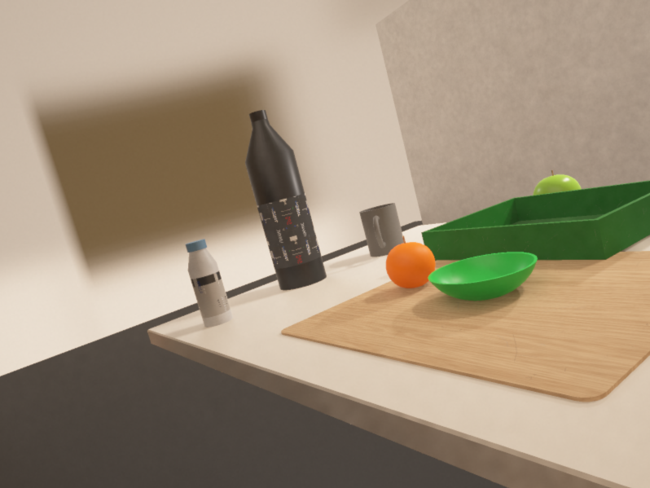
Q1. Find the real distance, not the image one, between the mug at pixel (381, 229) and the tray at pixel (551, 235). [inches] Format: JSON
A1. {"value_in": 14.9}

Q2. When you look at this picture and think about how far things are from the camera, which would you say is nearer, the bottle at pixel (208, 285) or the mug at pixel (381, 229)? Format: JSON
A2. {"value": "bottle"}

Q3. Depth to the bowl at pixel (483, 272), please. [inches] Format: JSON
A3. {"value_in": 22.9}

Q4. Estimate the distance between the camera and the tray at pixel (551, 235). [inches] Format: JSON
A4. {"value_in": 23.4}

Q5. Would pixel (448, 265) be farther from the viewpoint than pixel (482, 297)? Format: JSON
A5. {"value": true}

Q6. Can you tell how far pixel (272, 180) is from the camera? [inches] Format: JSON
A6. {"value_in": 32.5}

